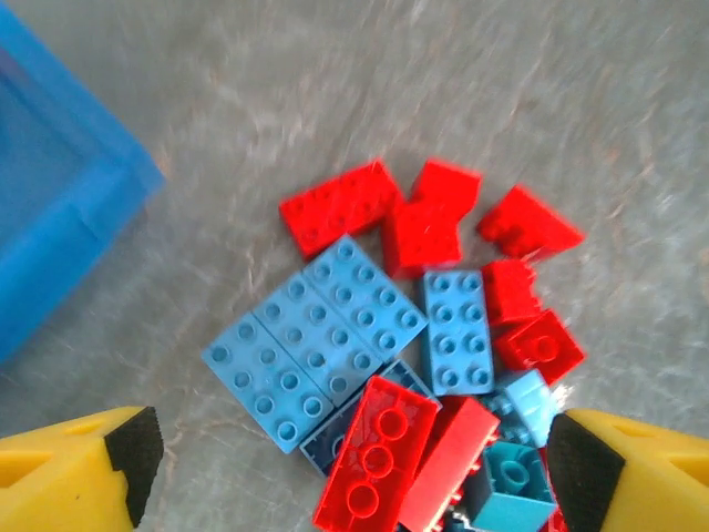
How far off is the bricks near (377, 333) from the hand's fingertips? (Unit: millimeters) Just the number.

129

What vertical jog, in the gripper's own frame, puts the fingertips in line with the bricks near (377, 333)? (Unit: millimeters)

55 down

